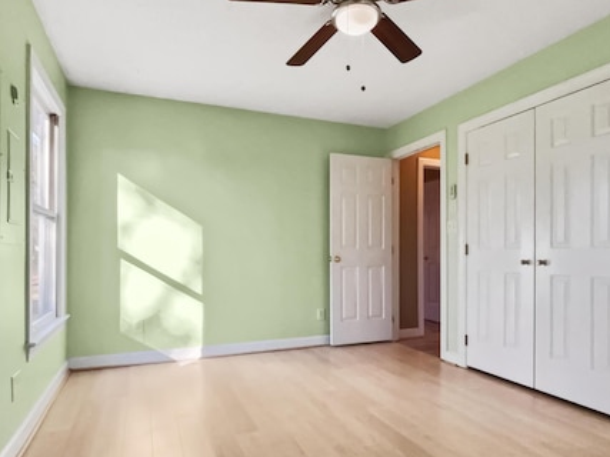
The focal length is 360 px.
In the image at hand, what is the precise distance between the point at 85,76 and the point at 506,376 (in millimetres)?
4218

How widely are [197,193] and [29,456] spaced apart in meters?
2.43

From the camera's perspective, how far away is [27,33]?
2.09 meters

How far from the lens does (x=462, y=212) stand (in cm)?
336

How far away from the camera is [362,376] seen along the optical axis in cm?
295

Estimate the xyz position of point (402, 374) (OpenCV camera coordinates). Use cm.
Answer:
(82, 126, 300)

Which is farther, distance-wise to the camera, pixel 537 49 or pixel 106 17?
pixel 537 49

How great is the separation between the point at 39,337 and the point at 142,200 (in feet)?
5.17

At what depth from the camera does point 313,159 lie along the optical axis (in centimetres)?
411

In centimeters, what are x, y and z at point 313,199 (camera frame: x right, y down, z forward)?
(8, -30, 406)

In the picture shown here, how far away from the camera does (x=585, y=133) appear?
251 cm

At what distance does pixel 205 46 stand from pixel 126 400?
255cm

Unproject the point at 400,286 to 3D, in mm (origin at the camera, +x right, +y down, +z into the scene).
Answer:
(1197, 765, 4597)

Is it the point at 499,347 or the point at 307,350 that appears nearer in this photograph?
the point at 499,347

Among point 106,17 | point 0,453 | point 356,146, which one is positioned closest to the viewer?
point 0,453

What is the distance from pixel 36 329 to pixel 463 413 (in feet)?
9.16

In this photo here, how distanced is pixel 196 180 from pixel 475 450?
10.1 ft

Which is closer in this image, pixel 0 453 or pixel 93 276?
pixel 0 453

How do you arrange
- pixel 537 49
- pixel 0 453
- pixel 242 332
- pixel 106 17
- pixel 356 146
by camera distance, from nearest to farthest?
1. pixel 0 453
2. pixel 106 17
3. pixel 537 49
4. pixel 242 332
5. pixel 356 146

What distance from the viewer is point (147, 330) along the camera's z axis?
3.23m

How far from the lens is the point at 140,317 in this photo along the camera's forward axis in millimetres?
3215

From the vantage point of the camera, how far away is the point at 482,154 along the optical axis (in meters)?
3.22

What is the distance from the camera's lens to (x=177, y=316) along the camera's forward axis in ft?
11.0
